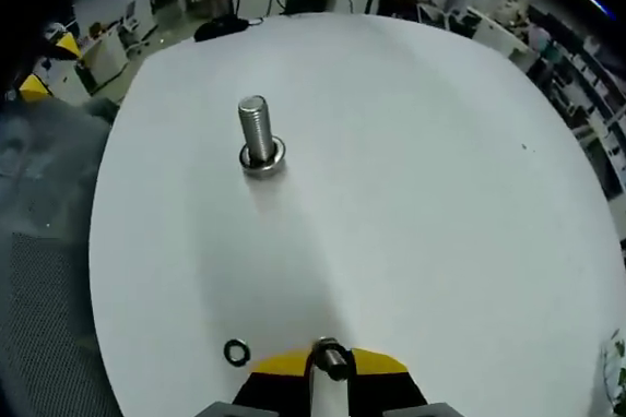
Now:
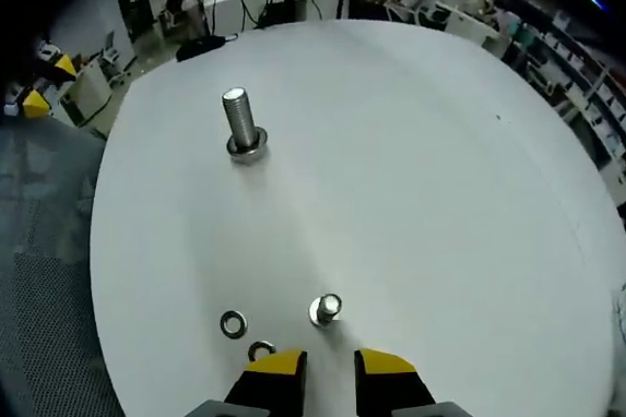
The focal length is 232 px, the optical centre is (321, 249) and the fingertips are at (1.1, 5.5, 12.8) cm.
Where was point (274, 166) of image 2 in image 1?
[290, 182]
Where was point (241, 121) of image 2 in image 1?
[259, 135]
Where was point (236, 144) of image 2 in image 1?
[250, 156]
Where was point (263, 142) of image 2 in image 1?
[281, 156]
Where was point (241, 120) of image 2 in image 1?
[259, 134]
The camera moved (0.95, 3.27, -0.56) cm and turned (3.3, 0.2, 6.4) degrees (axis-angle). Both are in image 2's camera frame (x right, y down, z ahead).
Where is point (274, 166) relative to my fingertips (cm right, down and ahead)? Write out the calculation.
Same point in image 1: (290, 182)
Lens distortion: too large to triangulate
Depth: about 18.8 cm
Right of the camera: about -4.0 cm
Down from the camera: about -7.2 cm
From the fingertips = (right, down, depth) - fingertips = (-4.0, -7.2, 18.8) - (1.1, 5.5, 12.8) = (-5.1, -12.7, 6.0) cm
Would the fingertips close on that exact spot? no
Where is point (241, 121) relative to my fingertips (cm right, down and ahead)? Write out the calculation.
Same point in image 1: (259, 135)
Lens distortion: too large to triangulate
Depth: about 15.1 cm
Right of the camera: about -6.1 cm
Down from the camera: about -9.9 cm
From the fingertips = (right, down, depth) - fingertips = (-6.1, -9.9, 15.1) - (1.1, 5.5, 12.8) = (-7.2, -15.4, 2.3) cm
Would the fingertips close on that exact spot? no
